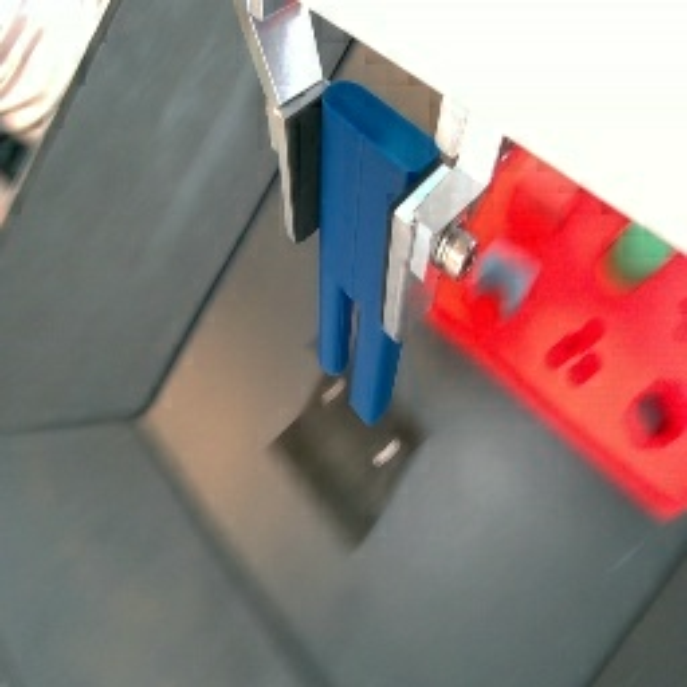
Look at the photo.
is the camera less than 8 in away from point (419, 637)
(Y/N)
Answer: N
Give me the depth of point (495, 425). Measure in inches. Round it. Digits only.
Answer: 16
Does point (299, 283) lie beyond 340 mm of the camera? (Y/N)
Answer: Y
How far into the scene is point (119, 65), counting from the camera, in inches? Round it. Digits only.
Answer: 17
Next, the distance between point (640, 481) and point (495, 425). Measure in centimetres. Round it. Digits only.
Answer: 12
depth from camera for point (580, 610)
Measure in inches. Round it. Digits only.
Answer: 15
